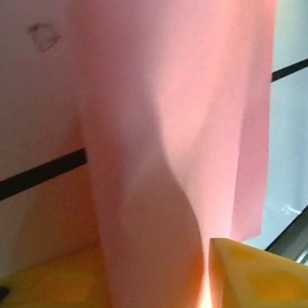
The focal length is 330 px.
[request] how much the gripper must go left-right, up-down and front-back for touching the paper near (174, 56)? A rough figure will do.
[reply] 1 mm to the right, 53 mm up, 11 mm forward
